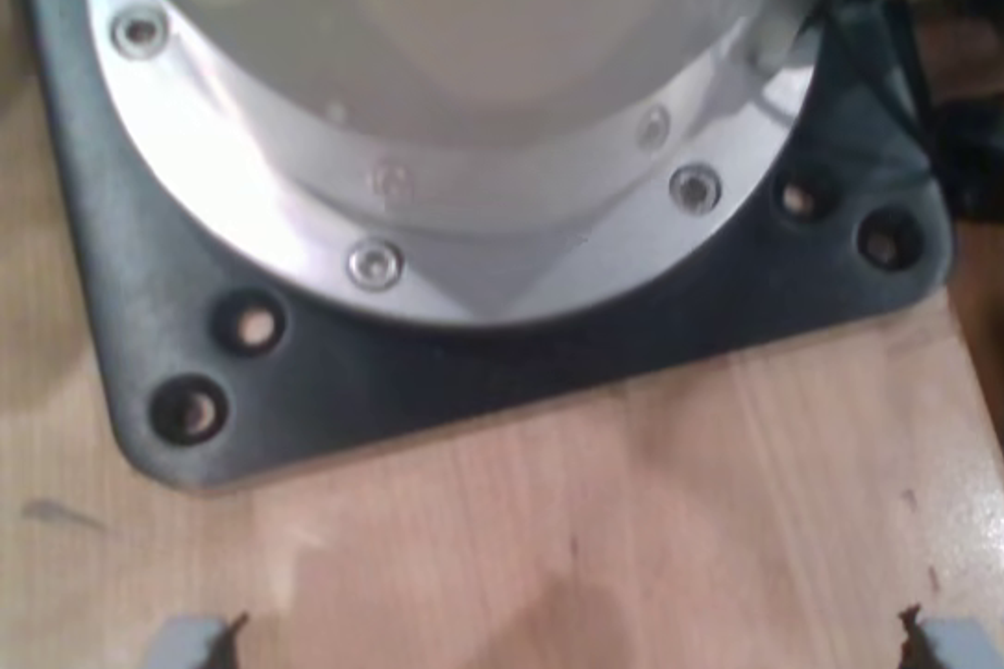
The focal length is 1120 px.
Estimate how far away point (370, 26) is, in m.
0.119
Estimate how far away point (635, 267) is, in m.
0.186
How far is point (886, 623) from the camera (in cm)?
19.9
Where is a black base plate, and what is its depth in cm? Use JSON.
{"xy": [346, 379], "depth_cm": 18.9}
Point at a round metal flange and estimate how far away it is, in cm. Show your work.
Position in the image: (614, 198)
Edges: (112, 95), (747, 197)
Size in the image = sqrt((747 - 112)^2 + (197 - 95)^2) = 643 px
Physical size: about 10.4 cm
Distance from the camera = focal length * physical size / size in the image = 1120 * 10.4 / 643 = 18.1 cm
